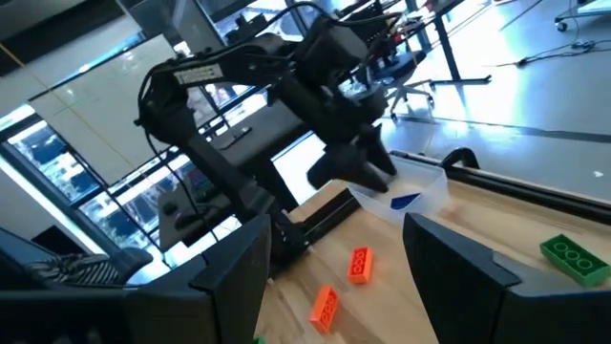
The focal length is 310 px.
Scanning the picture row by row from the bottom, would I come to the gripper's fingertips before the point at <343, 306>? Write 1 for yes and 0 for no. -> 0.
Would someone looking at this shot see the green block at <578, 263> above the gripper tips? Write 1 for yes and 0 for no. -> 0.
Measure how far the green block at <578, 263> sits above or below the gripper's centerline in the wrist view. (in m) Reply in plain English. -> Jog 0.176 m down.
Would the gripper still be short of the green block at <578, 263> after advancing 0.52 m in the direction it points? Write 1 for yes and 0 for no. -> 0
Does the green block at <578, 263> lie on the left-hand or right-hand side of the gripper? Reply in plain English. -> I'm going with right.
